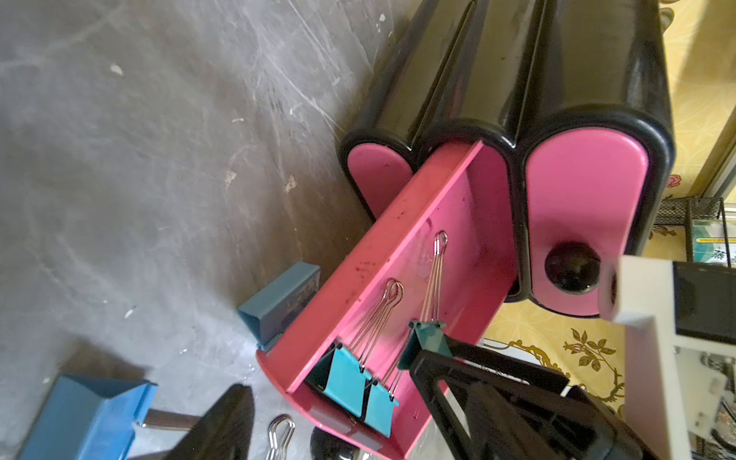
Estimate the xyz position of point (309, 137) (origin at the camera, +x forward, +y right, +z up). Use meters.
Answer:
(0.210, -0.039, 0.058)

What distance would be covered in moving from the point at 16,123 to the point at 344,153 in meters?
0.162

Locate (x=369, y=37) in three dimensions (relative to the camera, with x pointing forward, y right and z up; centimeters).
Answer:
(26.1, 0.1, 15.0)

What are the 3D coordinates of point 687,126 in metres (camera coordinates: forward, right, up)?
(0.591, 0.573, 0.175)

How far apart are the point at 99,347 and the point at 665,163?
0.816 ft

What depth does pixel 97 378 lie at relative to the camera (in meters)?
0.120

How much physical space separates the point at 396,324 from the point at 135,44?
210 millimetres

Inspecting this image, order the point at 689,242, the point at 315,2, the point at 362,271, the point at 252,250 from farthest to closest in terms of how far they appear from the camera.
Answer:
the point at 689,242 → the point at 315,2 → the point at 252,250 → the point at 362,271

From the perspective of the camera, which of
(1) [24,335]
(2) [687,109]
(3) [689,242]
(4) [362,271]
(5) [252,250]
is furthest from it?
(3) [689,242]

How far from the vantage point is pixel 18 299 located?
0.100 m

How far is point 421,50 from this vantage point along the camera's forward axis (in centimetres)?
24.9

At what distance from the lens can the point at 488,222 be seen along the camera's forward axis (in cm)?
26.6

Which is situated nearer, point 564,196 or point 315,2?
point 564,196

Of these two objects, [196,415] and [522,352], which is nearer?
[196,415]

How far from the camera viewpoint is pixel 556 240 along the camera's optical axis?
21.0 centimetres

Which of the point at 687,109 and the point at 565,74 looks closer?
the point at 565,74

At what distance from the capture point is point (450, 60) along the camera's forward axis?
0.237m

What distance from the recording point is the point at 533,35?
0.715 feet

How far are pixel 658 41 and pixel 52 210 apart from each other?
0.288 meters

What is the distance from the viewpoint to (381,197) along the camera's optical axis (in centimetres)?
24.5

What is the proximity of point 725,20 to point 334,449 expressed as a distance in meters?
0.688

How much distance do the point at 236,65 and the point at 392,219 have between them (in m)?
0.111

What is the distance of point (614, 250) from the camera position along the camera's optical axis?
7.71 inches
